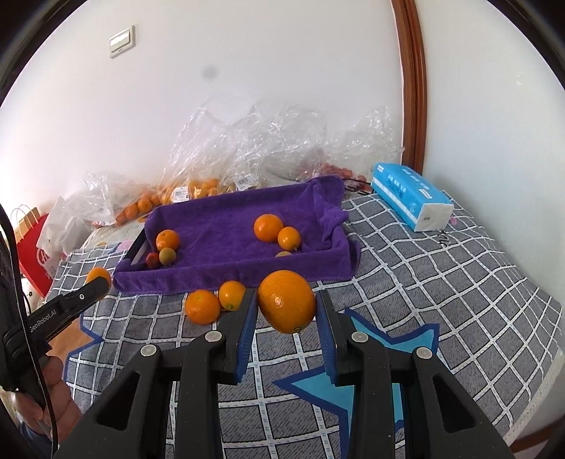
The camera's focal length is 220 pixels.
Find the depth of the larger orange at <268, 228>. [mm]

From where the picture was taken, the larger orange at <268, 228> is about 303 mm away.

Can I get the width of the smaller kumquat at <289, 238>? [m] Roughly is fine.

The smaller kumquat at <289, 238> is roughly 0.03 m across.

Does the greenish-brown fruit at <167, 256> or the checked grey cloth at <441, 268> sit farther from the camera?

Of the greenish-brown fruit at <167, 256> and the checked grey cloth at <441, 268>, the more remote from the camera is the greenish-brown fruit.

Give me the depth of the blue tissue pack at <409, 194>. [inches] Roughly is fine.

In camera coordinates, the blue tissue pack at <409, 194> has a depth of 12 in.

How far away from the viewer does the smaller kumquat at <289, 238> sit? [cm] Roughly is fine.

In this image, the depth of the smaller kumquat at <289, 238> is roughly 29 cm.

